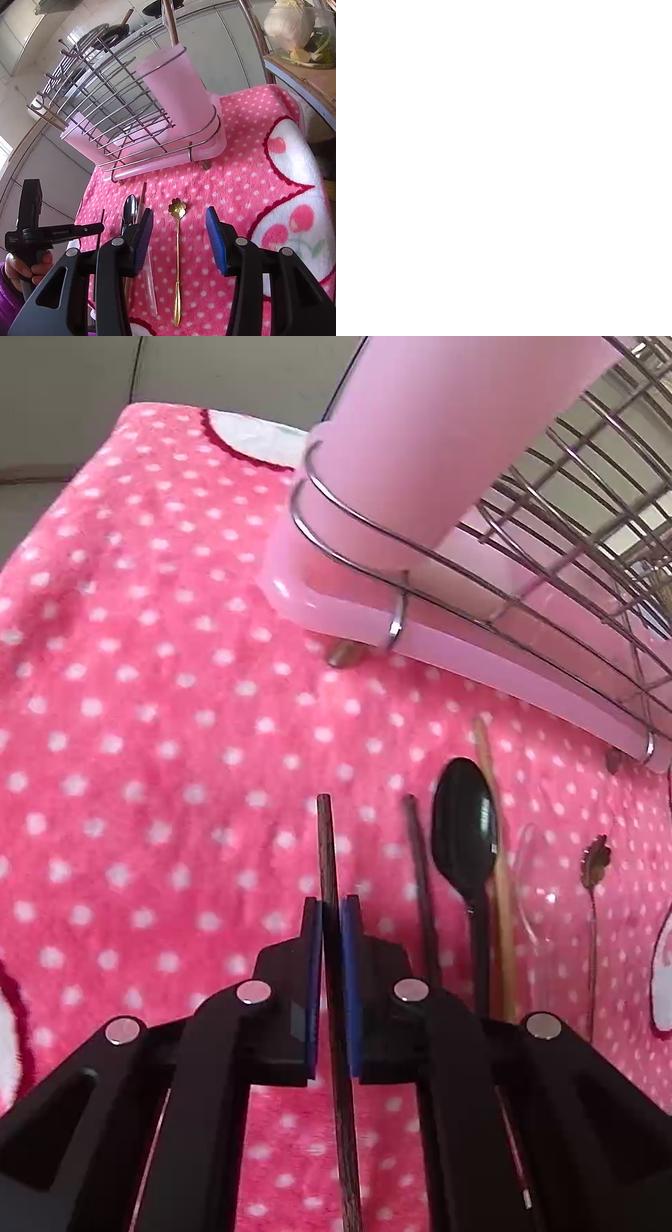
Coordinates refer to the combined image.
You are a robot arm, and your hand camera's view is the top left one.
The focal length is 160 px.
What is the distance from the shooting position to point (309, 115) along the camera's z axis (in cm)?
31.8

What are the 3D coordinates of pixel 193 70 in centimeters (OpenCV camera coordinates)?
(2.6, -10.6, 14.9)

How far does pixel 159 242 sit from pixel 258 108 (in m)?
0.271

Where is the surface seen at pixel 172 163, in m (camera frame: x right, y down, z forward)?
(0.007, -0.006, 0.239)

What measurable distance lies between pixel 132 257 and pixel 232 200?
0.148 metres

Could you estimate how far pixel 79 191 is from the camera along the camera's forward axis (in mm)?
951

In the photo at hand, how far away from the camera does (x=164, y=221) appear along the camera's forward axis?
0.724ft

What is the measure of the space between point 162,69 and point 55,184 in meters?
0.971

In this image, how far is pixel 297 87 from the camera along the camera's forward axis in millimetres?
219

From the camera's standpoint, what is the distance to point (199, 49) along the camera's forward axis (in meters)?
0.697

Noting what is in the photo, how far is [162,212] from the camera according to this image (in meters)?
0.234

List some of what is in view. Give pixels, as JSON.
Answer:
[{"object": "rack", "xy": [117, 108]}]

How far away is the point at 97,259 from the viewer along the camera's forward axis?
6.9 cm

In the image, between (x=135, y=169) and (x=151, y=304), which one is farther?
(x=135, y=169)

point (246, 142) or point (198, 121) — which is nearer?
point (198, 121)

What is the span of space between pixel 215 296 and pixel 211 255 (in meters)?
0.051

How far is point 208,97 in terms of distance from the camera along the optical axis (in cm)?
17.9

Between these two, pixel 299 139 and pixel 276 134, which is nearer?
pixel 299 139
